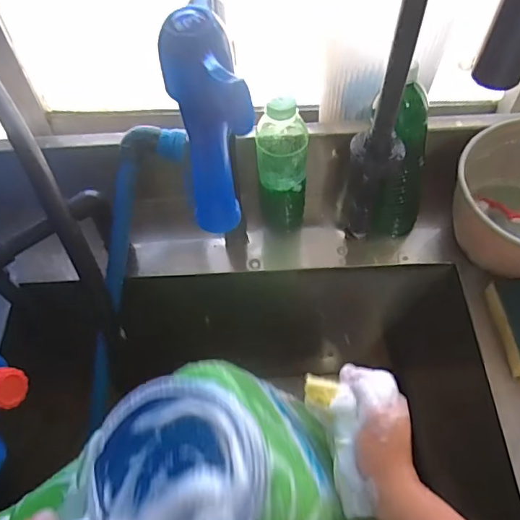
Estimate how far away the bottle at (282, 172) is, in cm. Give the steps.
Edge pixels: (281, 96), (281, 231)
True span ≈ 15.3 cm
Span in the image = 231 - 96 = 135 px
Focal length ≈ 500 px
Depth = focal length · true span / span in the image = 500 · 15.3 / 135 = 56.7 cm
